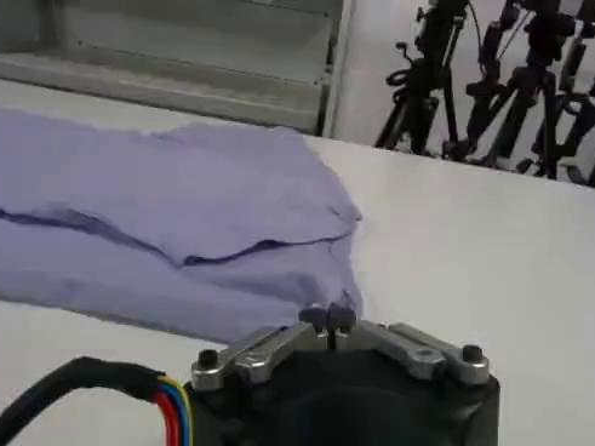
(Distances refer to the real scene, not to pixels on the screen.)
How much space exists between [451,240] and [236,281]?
8.29 inches

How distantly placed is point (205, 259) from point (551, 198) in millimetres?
456

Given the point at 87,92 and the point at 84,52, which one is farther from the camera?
the point at 84,52

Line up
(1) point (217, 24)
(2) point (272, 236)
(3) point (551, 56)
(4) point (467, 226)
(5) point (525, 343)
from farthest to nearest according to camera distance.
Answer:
(1) point (217, 24) → (3) point (551, 56) → (4) point (467, 226) → (2) point (272, 236) → (5) point (525, 343)

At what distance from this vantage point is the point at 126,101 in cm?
107.1

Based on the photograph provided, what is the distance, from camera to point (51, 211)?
0.305 metres

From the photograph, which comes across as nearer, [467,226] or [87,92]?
[467,226]

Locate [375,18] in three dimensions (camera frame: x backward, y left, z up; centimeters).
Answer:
(-118.4, -23.1, 60.3)

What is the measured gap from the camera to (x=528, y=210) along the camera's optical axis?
0.457 metres

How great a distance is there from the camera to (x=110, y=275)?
26.2cm

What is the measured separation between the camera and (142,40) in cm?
132.3

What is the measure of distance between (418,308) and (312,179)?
21.0cm

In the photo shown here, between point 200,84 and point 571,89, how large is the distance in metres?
1.017

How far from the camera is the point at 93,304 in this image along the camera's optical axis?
24.0 cm

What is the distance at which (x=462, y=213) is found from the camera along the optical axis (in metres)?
0.422

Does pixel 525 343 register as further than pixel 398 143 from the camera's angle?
No

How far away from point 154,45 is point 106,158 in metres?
1.063

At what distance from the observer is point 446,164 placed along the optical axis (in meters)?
0.571

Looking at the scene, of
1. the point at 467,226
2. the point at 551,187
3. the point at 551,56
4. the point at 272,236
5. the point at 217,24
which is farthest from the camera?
the point at 217,24

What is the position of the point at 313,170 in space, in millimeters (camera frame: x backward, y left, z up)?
(-471, -19, 61)

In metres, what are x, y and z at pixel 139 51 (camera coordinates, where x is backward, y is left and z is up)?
(-1.343, 0.513, 0.559)

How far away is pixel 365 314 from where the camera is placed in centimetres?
26.2

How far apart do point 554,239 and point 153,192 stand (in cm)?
39.8
